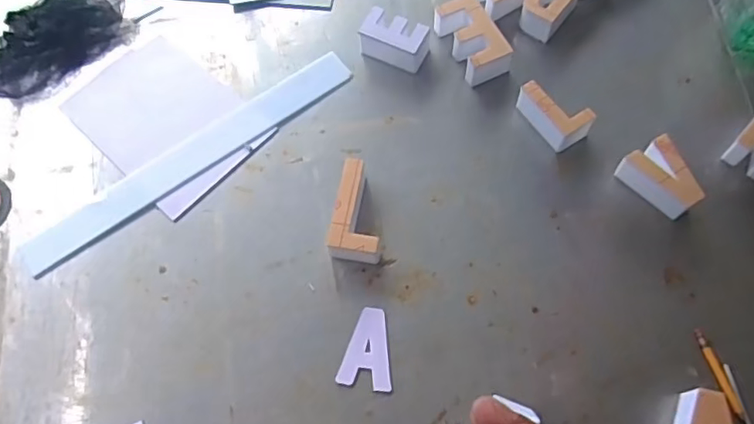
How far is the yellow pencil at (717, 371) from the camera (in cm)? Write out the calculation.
Edge pixels: (699, 330), (746, 423)
Physical size across the view ≈ 10.6 cm
Size in pixels = sqrt((746 - 699)^2 + (423 - 330)^2) = 104 px
Focal length ≈ 580 px
Depth = focal length * physical size / size in pixels = 580 * 10.6 / 104 = 59.1 cm
